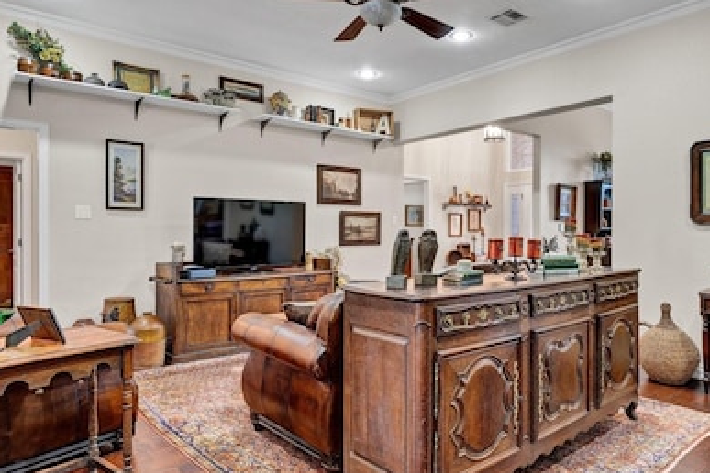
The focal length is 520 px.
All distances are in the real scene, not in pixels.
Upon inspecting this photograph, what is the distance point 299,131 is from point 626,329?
433 cm

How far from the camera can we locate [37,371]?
2143mm

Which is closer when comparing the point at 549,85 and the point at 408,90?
the point at 549,85

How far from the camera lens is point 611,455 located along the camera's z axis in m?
2.61

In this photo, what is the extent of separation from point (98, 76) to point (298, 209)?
7.49 feet

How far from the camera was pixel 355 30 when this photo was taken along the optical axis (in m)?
3.61

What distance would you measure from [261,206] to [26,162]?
2.20 metres

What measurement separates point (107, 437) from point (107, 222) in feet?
8.88

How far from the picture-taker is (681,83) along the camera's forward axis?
12.9 feet

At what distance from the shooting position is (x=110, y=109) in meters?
5.07

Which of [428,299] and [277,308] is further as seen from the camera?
[277,308]

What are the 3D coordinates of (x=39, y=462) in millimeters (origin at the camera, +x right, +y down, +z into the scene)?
(-1438, 1047, 2541)

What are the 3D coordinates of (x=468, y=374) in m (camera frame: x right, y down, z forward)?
(0.47, 0.56, 2.04)

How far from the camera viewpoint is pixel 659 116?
409 cm

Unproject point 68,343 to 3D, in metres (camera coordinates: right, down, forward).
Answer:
(-1.18, 0.45, 2.29)

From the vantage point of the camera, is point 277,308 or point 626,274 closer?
point 626,274

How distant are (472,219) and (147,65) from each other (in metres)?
6.05

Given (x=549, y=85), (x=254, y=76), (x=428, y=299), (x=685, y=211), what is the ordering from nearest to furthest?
(x=428, y=299)
(x=685, y=211)
(x=549, y=85)
(x=254, y=76)

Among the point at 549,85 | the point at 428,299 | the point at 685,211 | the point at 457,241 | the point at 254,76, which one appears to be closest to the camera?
the point at 428,299

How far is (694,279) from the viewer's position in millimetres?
3885

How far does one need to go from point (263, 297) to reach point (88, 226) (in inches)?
65.8

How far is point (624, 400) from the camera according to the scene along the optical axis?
117 inches

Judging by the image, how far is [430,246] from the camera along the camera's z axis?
2307 millimetres
